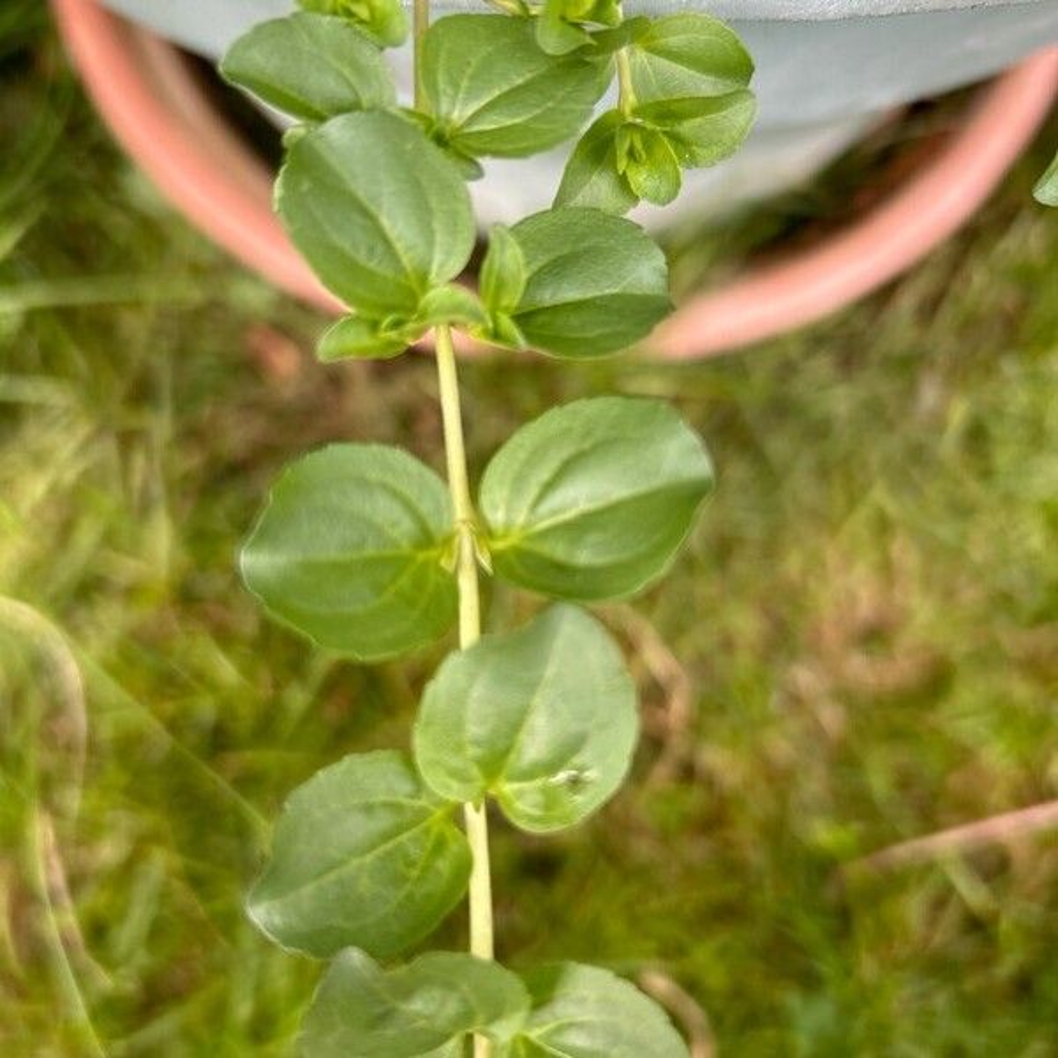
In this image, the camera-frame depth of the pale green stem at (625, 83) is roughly 9.3 inches.
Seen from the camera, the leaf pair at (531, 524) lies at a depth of 9.1 inches.
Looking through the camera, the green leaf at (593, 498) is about 9.0 inches away.
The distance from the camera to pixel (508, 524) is 9.2 inches.
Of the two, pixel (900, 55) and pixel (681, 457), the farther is pixel (900, 55).
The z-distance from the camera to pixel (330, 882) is 8.9 inches.
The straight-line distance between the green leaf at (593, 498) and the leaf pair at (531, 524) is 0.3 inches.
